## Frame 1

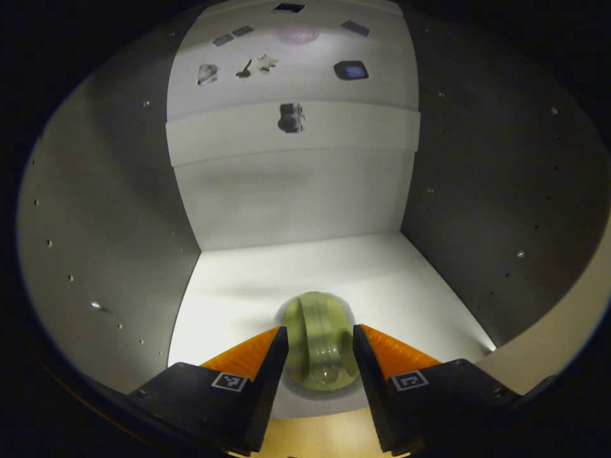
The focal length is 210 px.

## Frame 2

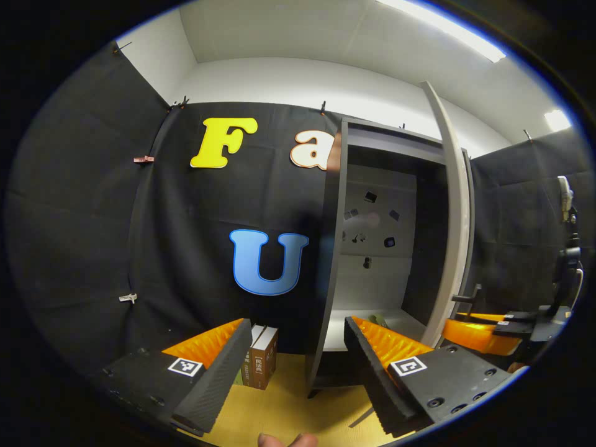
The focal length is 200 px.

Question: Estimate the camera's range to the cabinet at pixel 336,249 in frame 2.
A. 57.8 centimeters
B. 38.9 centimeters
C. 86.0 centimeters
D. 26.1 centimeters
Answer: B

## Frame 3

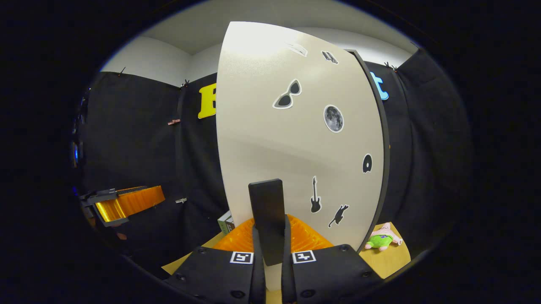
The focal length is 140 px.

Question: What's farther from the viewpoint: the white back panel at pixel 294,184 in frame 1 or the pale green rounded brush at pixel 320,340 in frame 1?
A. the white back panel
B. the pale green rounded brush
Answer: A

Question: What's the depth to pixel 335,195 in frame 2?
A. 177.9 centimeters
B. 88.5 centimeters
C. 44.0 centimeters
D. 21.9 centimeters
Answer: C

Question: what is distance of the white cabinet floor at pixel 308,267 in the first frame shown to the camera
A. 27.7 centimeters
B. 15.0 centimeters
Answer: A

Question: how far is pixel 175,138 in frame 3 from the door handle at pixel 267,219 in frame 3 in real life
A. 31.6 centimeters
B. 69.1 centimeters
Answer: B

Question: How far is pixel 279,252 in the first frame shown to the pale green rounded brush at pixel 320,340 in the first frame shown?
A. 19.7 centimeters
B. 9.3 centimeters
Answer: A

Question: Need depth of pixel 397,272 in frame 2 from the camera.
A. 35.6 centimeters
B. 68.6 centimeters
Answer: B

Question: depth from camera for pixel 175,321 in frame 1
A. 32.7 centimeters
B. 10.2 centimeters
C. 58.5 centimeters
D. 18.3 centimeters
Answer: D

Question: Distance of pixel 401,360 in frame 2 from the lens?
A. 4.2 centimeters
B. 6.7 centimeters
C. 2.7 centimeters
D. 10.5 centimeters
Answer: B

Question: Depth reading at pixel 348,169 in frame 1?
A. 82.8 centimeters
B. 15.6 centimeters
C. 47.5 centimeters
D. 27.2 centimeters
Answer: D

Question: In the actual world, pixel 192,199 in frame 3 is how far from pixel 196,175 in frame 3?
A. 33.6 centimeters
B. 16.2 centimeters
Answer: B

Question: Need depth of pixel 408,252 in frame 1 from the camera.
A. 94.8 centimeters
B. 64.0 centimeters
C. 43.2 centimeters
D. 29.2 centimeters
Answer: D

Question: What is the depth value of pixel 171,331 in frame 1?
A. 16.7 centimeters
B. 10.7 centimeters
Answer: A

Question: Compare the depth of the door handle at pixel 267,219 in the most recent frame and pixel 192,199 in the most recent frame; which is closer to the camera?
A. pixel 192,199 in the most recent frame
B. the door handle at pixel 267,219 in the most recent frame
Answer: B

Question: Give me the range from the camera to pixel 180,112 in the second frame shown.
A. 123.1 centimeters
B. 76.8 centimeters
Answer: B

